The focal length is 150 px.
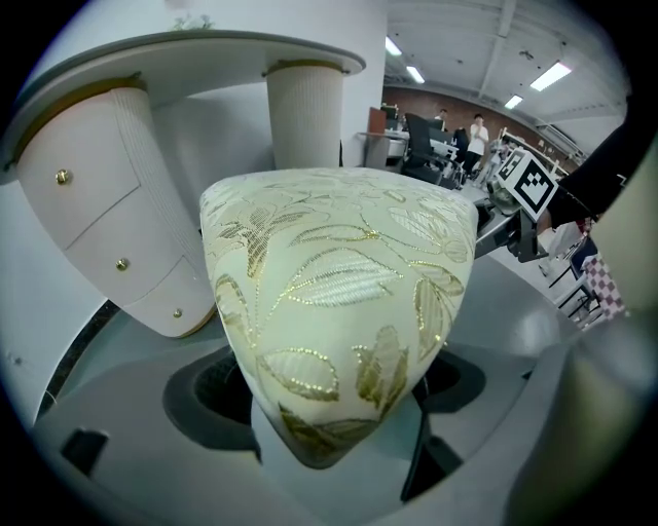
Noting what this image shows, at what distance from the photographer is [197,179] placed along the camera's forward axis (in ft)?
1.25

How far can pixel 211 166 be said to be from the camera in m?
0.39

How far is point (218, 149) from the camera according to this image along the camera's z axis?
0.38 meters

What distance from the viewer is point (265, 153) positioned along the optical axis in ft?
1.64

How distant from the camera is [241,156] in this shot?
444 millimetres

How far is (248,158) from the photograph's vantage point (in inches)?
18.37

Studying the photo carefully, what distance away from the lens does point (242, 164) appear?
46.4cm
